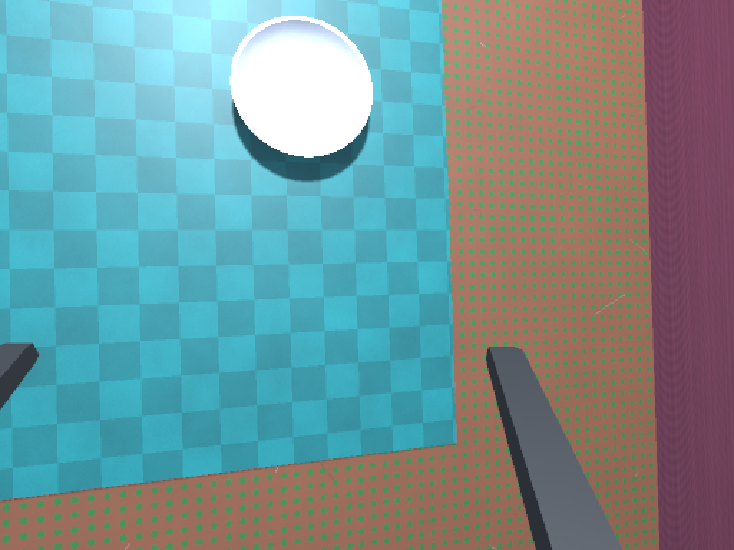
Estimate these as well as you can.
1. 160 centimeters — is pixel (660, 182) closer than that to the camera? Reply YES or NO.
YES
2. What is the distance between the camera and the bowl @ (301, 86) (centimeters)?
approximately 32.5 centimeters
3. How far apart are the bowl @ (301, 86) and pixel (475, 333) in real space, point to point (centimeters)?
approximately 21.6 centimeters
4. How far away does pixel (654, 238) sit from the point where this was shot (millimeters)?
approximately 655 millimeters
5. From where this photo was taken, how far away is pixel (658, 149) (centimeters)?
approximately 64.7 centimeters
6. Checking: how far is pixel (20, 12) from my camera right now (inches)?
approximately 11.3 inches
